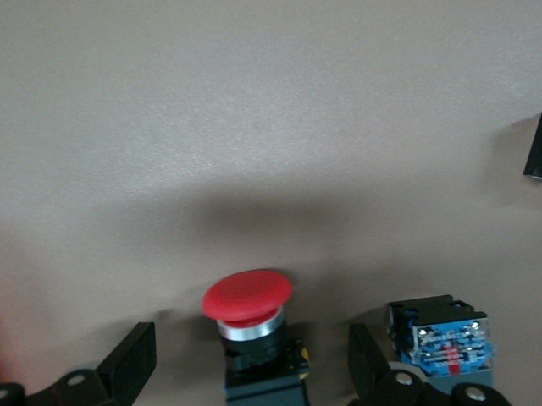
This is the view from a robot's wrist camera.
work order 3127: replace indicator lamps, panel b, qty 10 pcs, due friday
Input: Estimate the distance between the camera and the spot at pixel (123, 79).
Output: 0.148 m
Input: What's the depth to the red-capped button at (247, 300)?
Output: 0.142 m
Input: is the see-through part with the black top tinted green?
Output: no, its see-through casing is tinted blue.
Input: How far does the spot at pixel (511, 171) sit from the spot at pixel (204, 123)?
Output: 0.154 m
Input: Tell me the distance between the spot at pixel (365, 331) and the red-capped button at (247, 300).
Output: 0.052 m
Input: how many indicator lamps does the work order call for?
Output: 10 pcs
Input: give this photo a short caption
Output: push button and relay between gripper fingers
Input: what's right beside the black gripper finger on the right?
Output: a clear blue component with a black top
